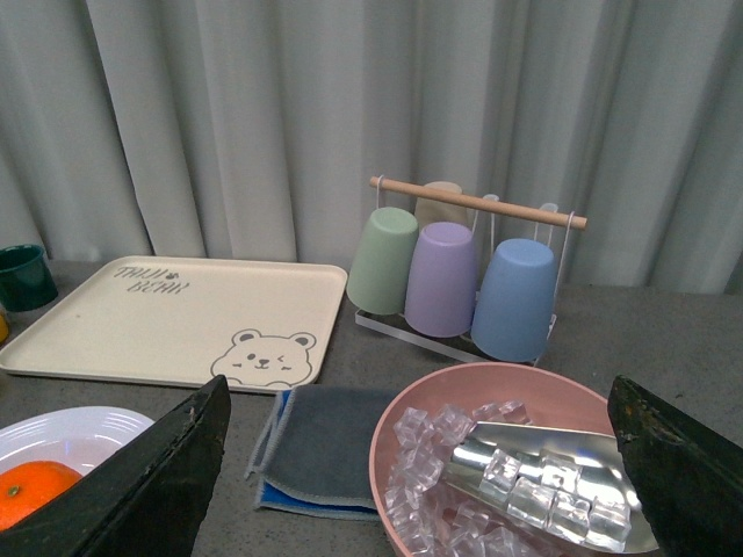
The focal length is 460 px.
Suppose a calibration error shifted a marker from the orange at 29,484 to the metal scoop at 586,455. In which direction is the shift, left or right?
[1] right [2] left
[1] right
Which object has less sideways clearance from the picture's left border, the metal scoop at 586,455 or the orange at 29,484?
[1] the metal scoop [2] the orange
[2] the orange
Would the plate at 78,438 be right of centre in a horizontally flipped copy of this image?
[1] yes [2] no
[1] yes
